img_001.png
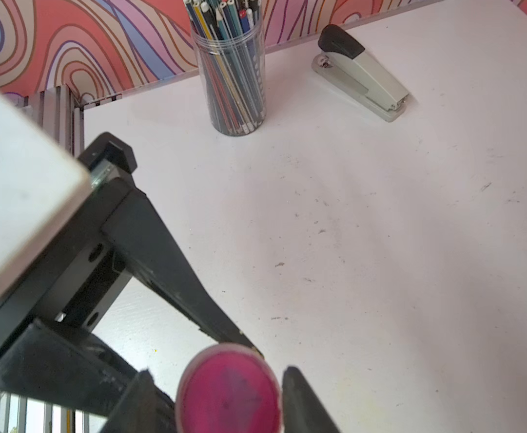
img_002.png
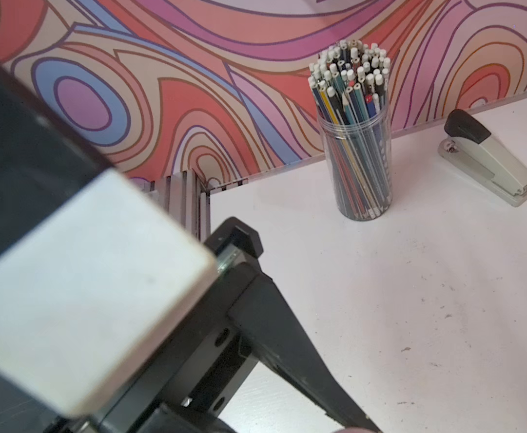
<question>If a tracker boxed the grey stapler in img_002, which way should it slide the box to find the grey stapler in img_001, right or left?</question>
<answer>left</answer>
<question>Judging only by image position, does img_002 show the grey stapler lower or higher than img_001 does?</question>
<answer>lower</answer>
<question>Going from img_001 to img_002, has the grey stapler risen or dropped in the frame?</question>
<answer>dropped</answer>
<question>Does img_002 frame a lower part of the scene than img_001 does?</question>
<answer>no</answer>
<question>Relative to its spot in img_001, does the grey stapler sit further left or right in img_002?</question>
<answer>right</answer>
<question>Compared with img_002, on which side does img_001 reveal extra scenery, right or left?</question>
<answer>right</answer>
